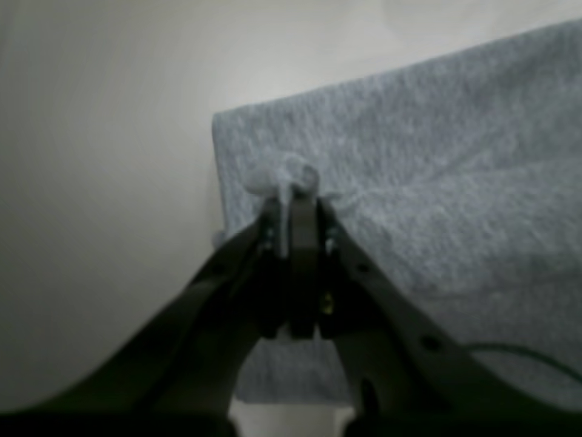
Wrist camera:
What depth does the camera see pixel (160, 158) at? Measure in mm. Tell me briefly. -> Pixel (160, 158) has a depth from the camera of 225 mm.
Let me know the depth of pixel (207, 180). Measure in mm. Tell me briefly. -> The camera is separated from pixel (207, 180) by 213 mm.
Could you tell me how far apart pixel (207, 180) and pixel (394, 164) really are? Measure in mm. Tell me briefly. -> distance from pixel (207, 180) to pixel (394, 164) is roughly 120 mm
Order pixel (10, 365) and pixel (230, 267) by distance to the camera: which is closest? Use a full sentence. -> Pixel (10, 365) and pixel (230, 267) differ in depth, and the closer of them is pixel (230, 267).
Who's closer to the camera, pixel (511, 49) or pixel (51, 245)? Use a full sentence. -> In this photo, of pixel (511, 49) and pixel (51, 245), the one closer to the camera is pixel (511, 49).
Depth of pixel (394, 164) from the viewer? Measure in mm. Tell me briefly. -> Pixel (394, 164) appears at a camera distance of 145 mm.
